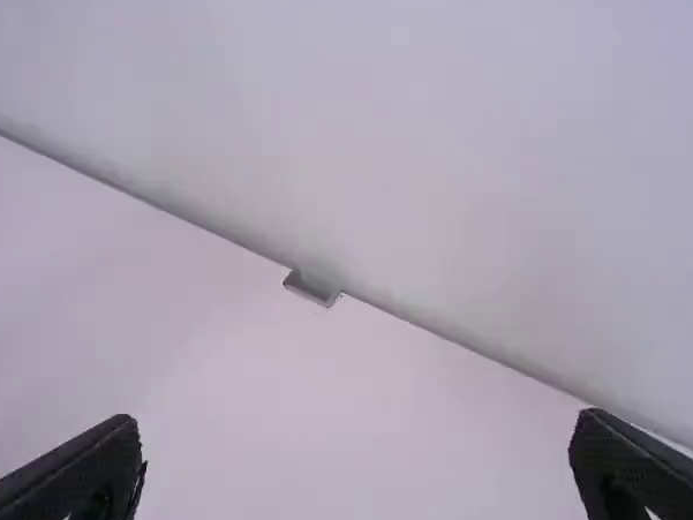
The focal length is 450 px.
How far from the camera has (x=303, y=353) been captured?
469 millimetres

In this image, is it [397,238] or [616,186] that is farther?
[397,238]

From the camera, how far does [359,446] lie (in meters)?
0.41

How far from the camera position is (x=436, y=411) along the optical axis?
0.45 meters

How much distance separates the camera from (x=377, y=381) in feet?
1.51

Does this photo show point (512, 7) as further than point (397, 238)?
No

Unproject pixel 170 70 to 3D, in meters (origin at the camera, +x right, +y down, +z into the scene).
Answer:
(-0.188, -0.202, 0.489)

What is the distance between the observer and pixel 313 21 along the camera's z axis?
39.3 cm

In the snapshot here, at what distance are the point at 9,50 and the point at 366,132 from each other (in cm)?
47.9

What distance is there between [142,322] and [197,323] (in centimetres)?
5.4

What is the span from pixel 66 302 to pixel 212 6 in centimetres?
32.5

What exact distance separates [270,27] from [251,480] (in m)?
0.40

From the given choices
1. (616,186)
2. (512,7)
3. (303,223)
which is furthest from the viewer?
(303,223)

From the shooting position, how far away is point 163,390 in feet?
1.36

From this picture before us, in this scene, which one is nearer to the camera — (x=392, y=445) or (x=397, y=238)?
(x=392, y=445)

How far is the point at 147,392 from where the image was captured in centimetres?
40.9

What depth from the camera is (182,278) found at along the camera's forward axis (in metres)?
0.51

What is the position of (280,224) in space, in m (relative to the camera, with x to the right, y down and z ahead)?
(-0.079, -0.043, 0.550)

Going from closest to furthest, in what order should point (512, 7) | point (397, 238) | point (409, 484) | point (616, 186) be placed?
point (512, 7) → point (616, 186) → point (409, 484) → point (397, 238)

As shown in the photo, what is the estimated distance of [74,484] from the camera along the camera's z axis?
73mm

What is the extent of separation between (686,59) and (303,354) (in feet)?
1.30

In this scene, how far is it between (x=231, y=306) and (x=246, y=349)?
6.0 cm

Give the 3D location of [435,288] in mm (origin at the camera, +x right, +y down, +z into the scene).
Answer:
(100, 33, 507)
